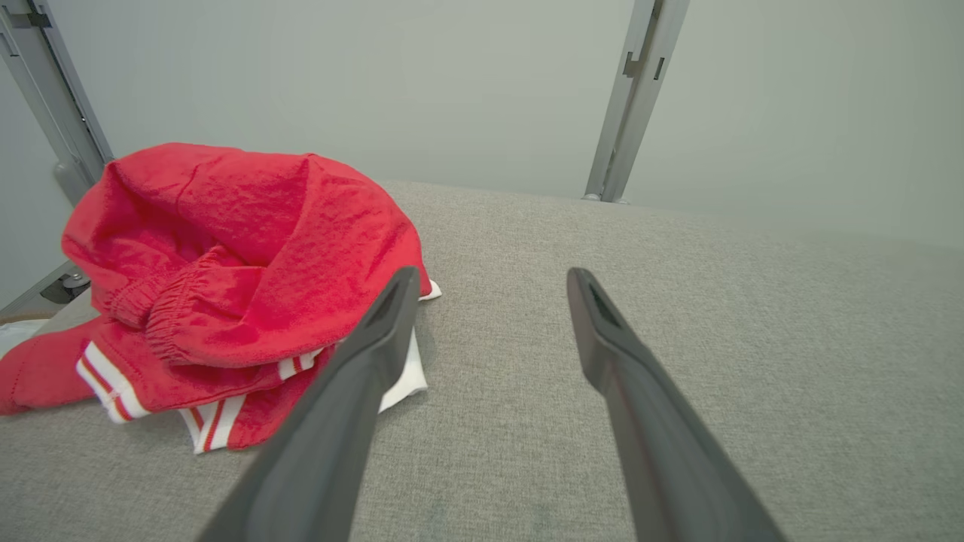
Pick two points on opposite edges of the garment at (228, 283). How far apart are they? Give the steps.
Actual span ≈ 15.9 cm
Edge pixels: (196, 452), (254, 153)
Span in pixels = √((254 − 196)² + (452 − 153)²) = 305 px
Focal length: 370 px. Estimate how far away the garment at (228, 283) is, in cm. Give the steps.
Depth = focal length × actual span / span in pixels = 370 × 15.9 / 305 = 19.3 cm
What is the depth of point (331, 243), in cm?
19.2
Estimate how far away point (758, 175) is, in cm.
68.8
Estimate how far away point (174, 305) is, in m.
0.17
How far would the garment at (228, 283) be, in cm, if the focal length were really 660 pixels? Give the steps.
Depth = focal length × actual span / span in pixels = 660 × 15.9 / 305 = 34.4 cm
